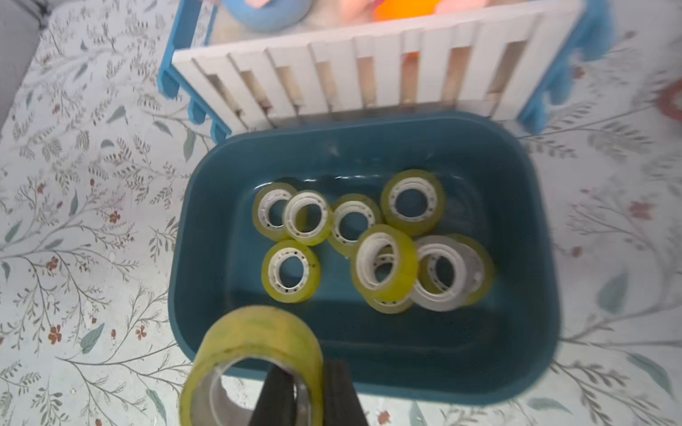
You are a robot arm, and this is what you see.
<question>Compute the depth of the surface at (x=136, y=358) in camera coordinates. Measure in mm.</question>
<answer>273 millimetres.</answer>
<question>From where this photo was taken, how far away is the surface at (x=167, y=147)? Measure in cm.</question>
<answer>33.6 centimetres.</answer>
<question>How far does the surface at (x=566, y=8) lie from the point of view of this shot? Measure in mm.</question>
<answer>183 millimetres.</answer>
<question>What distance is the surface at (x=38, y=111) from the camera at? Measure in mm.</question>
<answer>394 millimetres.</answer>
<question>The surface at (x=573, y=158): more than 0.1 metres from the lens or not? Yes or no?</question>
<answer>Yes.</answer>
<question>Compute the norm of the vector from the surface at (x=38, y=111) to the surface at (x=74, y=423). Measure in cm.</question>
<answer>39.8 centimetres.</answer>
